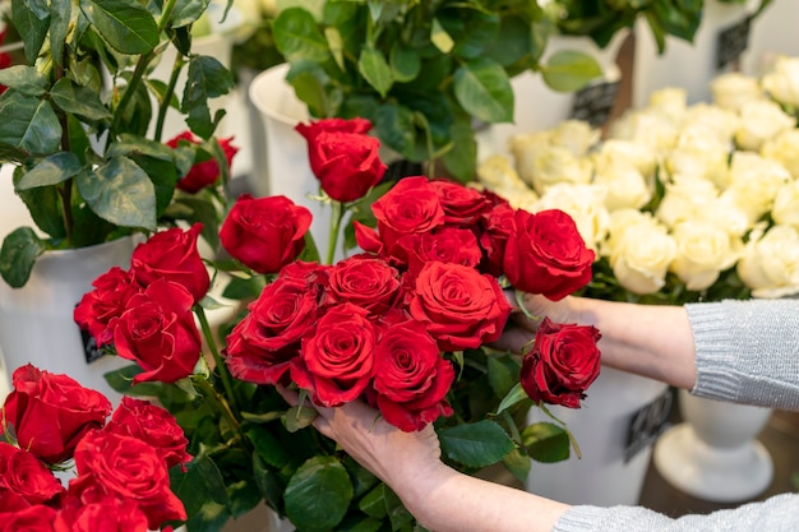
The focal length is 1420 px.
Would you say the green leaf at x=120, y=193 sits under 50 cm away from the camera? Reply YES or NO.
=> NO
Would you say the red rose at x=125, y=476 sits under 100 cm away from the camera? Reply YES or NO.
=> YES
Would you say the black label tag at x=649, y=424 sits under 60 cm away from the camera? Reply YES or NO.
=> NO
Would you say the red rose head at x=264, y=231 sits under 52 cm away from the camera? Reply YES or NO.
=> NO
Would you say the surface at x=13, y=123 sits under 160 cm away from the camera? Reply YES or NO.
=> YES
